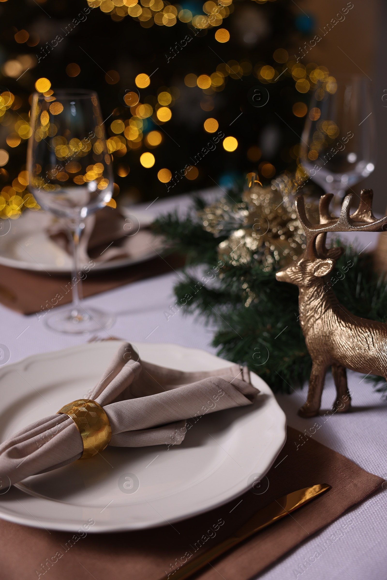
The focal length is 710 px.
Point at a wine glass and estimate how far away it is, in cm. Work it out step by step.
Pixel: (70, 181)
Opposite edges: (64, 89), (81, 330)
Span in the image = sqrt((81 - 64)^2 + (330 - 89)^2) = 242 px
Physical span ≈ 25.4 cm
Distance from the camera = focal length * physical span / span in the image = 710 * 25.4 / 242 = 74.5 cm
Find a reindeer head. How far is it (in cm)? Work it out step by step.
Pixel: (317, 238)
Opposite edges: (286, 281), (371, 190)
Span in the image = sqrt((371 - 286)^2 + (281 - 190)^2) = 125 px
Physical span ≈ 10.2 cm
Distance from the camera = focal length * physical span / span in the image = 710 * 10.2 / 125 = 57.9 cm
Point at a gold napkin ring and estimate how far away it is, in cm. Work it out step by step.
Pixel: (89, 425)
Opposite edges: (78, 400), (101, 451)
Span in the image = sqrt((101 - 78)^2 + (451 - 400)^2) = 56 px
Physical span ≈ 4.3 cm
Distance from the camera = focal length * physical span / span in the image = 710 * 4.3 / 56 = 54.5 cm
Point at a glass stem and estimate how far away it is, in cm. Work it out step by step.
Pixel: (76, 265)
Opposite edges: (76, 310), (78, 221)
Span in the image = sqrt((78 - 76)^2 + (310 - 221)^2) = 89 px
Physical span ≈ 10.1 cm
Distance from the camera = focal length * physical span / span in the image = 710 * 10.1 / 89 = 80.6 cm
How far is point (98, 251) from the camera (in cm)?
90.3
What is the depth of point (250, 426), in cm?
57.1
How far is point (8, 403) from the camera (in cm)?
59.7
